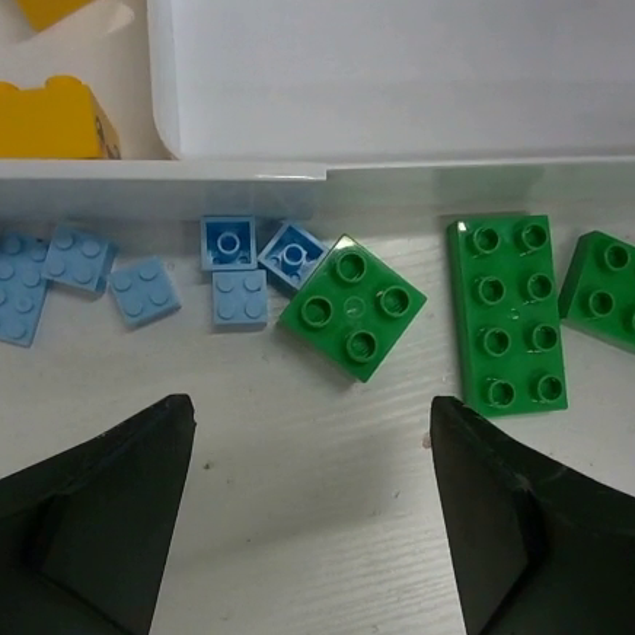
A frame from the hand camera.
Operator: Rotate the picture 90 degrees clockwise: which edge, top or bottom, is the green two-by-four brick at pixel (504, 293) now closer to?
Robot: Bottom
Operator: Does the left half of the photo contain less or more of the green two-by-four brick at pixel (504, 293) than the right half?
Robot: Less
